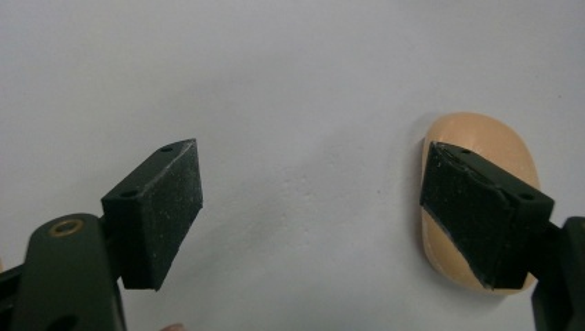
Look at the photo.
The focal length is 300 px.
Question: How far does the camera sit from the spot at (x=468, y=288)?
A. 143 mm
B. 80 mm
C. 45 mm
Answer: A. 143 mm

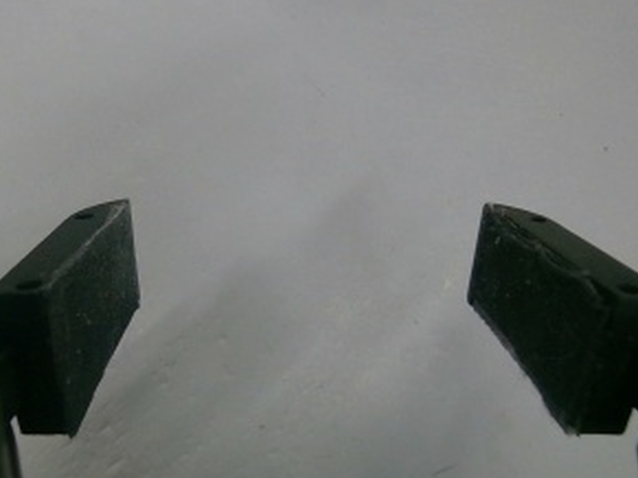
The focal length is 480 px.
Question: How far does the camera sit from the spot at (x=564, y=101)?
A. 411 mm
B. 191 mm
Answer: B. 191 mm

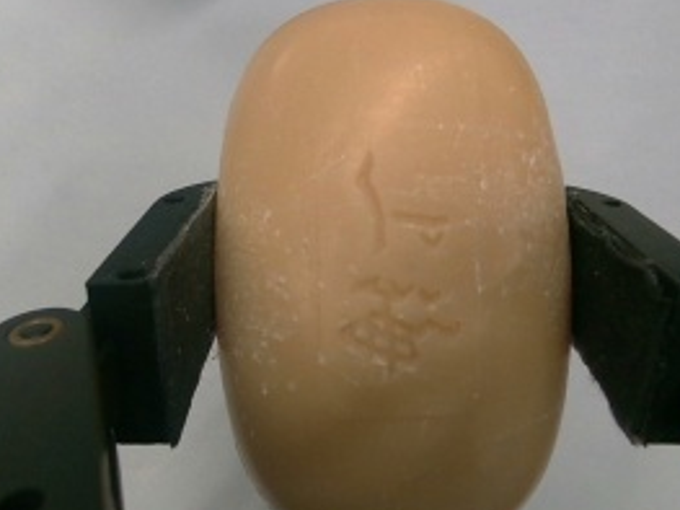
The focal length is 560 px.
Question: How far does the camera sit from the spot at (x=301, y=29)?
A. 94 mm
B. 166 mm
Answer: A. 94 mm

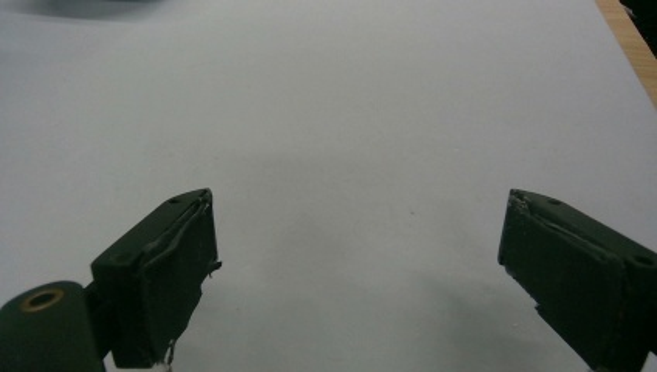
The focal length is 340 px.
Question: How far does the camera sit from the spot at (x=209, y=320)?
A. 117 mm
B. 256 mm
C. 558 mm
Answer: A. 117 mm

